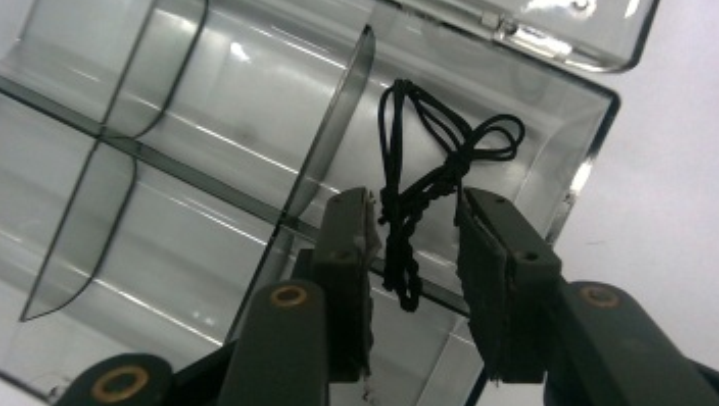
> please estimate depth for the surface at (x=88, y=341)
15.9 cm.
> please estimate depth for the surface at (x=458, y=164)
12.5 cm.
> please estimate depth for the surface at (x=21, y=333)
16.2 cm.
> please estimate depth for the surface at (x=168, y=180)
15.1 cm.
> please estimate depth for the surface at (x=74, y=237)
15.4 cm.
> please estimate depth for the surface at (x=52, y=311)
16.0 cm.
